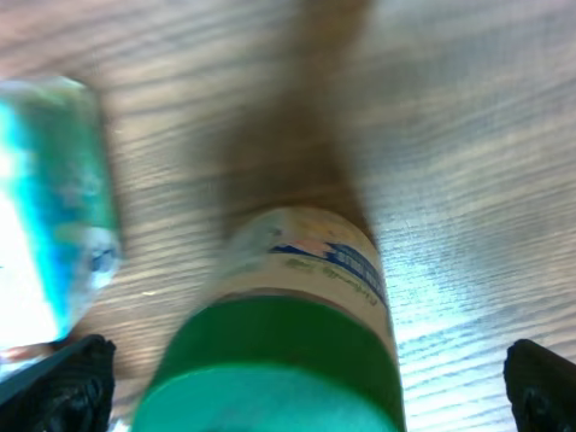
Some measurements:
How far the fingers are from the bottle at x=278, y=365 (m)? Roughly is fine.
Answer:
That's about 0.02 m.
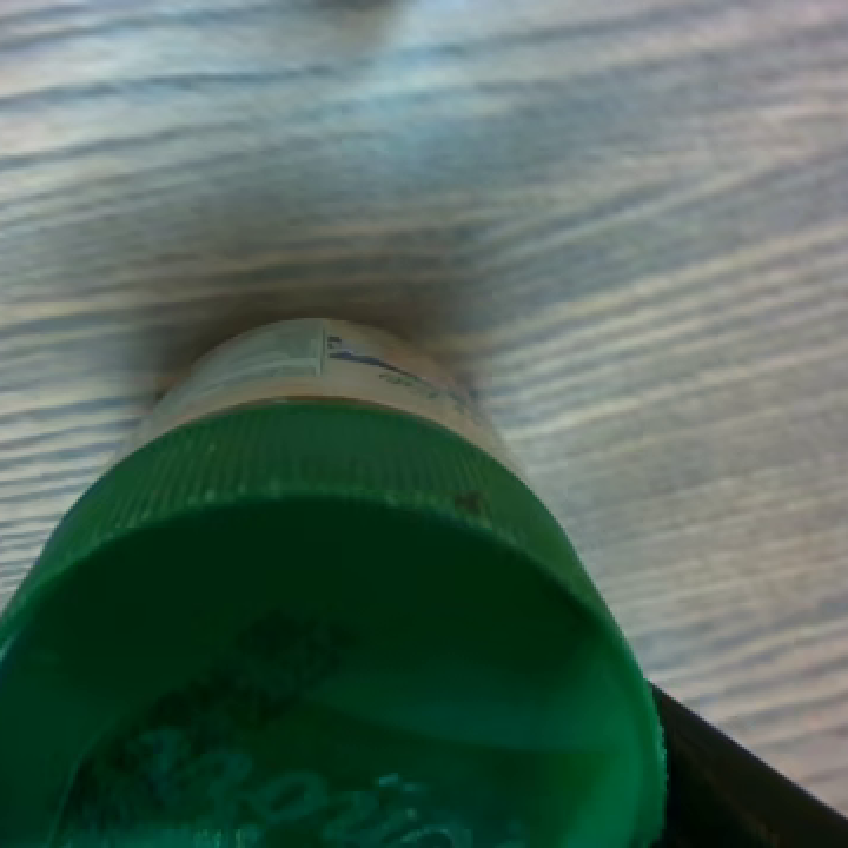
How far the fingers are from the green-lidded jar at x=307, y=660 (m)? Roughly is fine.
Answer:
That's about 0.03 m.
